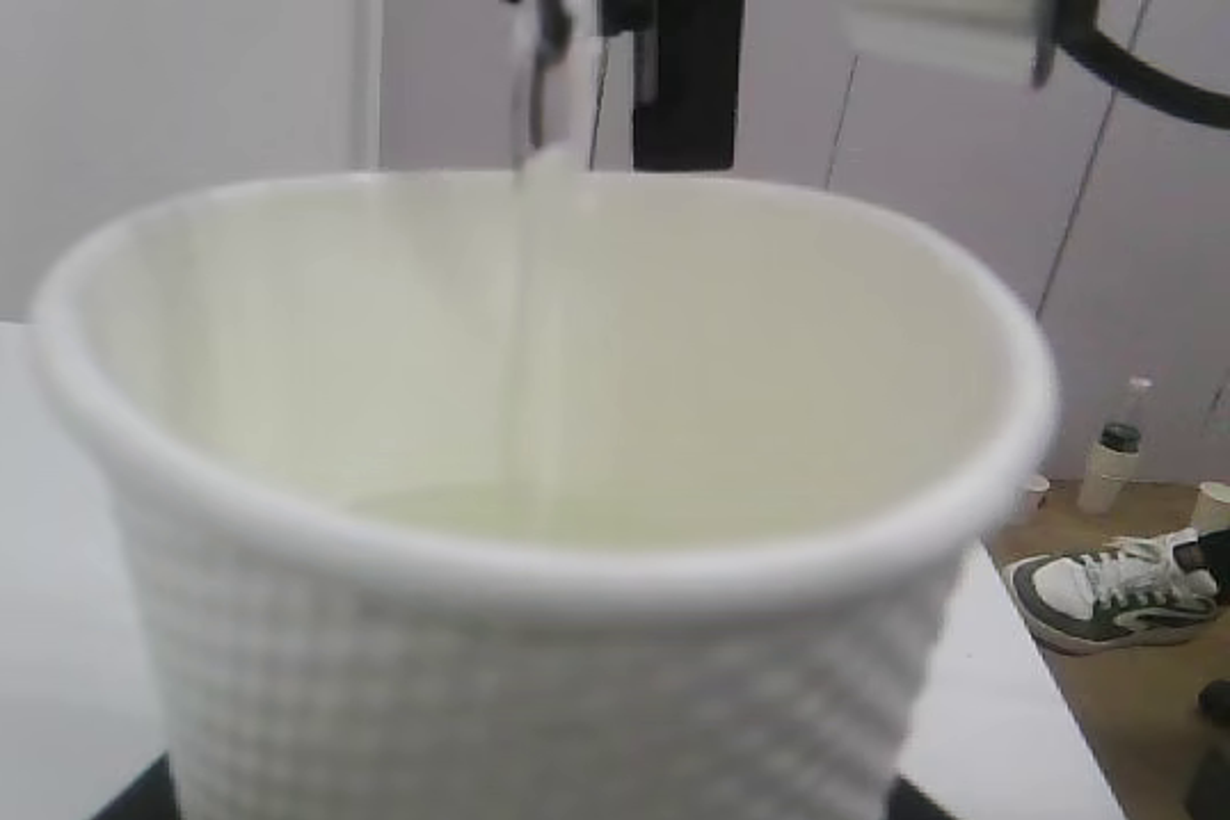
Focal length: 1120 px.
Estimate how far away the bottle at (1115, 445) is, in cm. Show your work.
Real size ≈ 22.4 cm
Edges: (1099, 514), (1132, 381)
Size in the image = √((1132 - 1099)² + (514 - 381)²) = 137 px
Distance from the camera = focal length · real size / size in the image = 1120 · 22.4 / 137 = 183.1 cm
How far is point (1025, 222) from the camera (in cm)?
158.0
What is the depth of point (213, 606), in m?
0.065
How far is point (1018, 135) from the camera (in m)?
1.514
